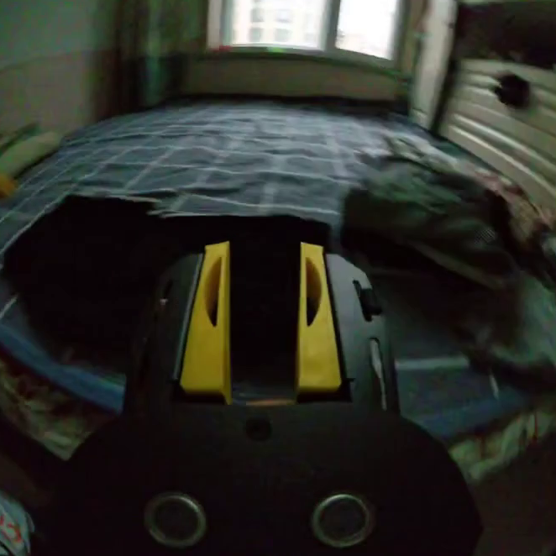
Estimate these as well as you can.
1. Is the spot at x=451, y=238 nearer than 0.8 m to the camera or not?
yes
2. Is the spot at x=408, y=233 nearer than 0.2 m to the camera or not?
no
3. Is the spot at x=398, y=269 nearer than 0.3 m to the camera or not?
no
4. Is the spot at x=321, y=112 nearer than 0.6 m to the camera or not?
no
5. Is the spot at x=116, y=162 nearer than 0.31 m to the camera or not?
no
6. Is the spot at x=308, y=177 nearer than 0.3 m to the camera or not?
no
